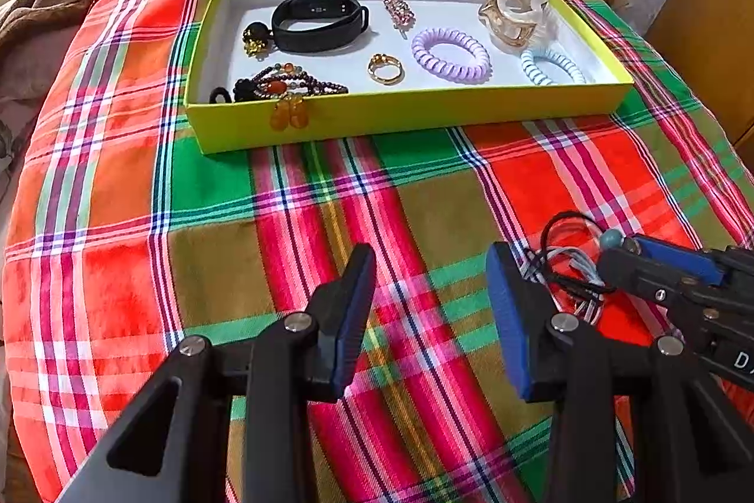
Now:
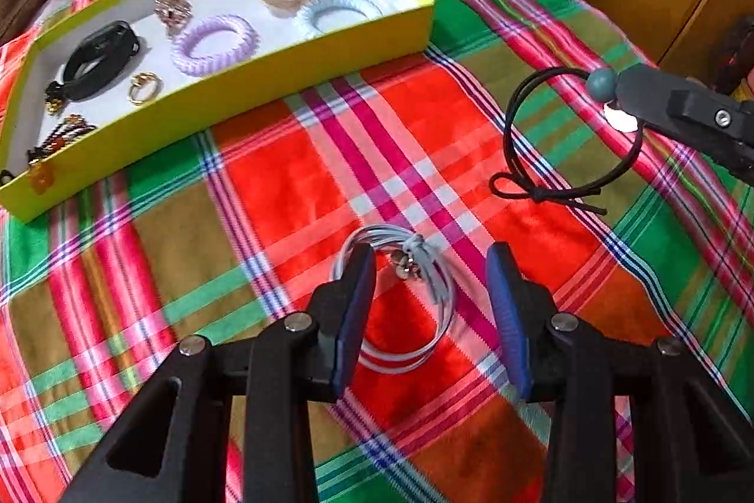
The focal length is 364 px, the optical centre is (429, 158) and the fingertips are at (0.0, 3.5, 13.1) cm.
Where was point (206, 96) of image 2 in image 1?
[462, 100]
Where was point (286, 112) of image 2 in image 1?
[526, 134]
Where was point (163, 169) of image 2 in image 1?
[417, 149]
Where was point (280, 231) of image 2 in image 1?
[539, 226]
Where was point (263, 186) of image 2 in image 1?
[522, 188]
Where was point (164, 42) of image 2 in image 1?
[393, 32]
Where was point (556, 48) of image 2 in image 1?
[686, 135]
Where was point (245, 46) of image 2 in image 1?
[485, 68]
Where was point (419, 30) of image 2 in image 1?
[615, 100]
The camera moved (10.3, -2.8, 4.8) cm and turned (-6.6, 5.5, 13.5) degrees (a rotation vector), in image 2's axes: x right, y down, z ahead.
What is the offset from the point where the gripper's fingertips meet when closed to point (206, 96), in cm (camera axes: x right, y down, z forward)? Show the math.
Match in image 1: (462, 100)
Lens distortion: too large to triangulate
Estimated depth ≈ 14.2 cm
Right of the camera ≈ -10.2 cm
Down from the camera ≈ -2.9 cm
Offset = (right, down, depth) - fingertips = (-10.2, -2.9, 14.2) - (0.0, 3.5, 13.1) = (-10.2, -6.4, 1.1) cm
Is that point where the fingertips would close? no
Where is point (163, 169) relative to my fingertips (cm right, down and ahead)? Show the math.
Match in image 1: (417, 149)
Lens distortion: too large to triangulate
Estimated depth ≈ 14.1 cm
Right of the camera ≈ -12.8 cm
Down from the camera ≈ 0.5 cm
Offset = (right, down, depth) - fingertips = (-12.8, 0.5, 14.1) - (0.0, 3.5, 13.1) = (-12.8, -3.0, 1.0) cm
Is that point where the fingertips would close? no
